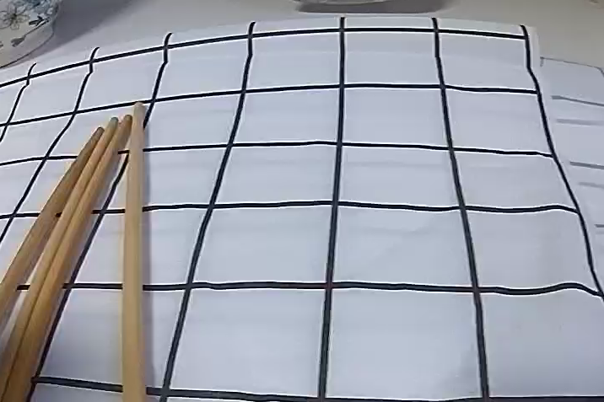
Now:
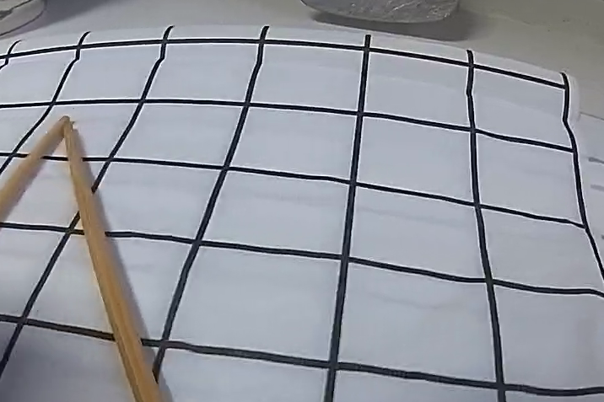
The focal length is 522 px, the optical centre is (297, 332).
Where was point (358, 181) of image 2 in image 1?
[344, 141]
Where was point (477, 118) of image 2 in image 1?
[446, 75]
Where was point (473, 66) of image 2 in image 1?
[438, 31]
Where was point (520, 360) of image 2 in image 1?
[492, 268]
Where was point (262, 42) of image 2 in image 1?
[251, 36]
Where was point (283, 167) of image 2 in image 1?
[278, 138]
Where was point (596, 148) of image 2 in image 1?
[561, 88]
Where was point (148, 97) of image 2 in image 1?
[158, 96]
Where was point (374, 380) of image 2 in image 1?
[364, 295]
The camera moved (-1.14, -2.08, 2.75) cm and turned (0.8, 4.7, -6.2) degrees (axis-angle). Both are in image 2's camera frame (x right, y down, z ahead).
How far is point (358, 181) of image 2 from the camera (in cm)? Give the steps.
Same point in image 1: (344, 141)
Lens distortion: too large to triangulate
Estimated depth ~ 18.2 cm
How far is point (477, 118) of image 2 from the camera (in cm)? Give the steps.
Same point in image 1: (446, 75)
Lens distortion: too large to triangulate
Estimated depth ~ 19.7 cm
